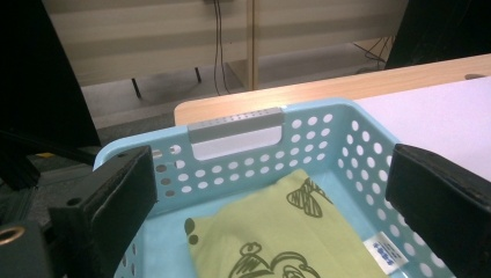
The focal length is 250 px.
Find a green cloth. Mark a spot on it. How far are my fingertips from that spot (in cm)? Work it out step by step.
Where the fingertips would meet: pixel (267, 155), depth ≈ 11.4 cm
Green cloth: pixel (280, 234), depth ≈ 18.9 cm
Ahead = object depth - fingertip depth = 18.9 - 11.4 = 7.5 cm
Right of the fingertips ≈ 1.7 cm
Down from the fingertips ≈ 6.5 cm
Total distance = √(ahead² + right² + down²) = √(7.5² + 1.7² + 6.5²) = 10.1 cm
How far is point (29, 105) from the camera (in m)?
0.93
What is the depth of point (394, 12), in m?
1.56
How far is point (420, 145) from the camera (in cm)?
29.9
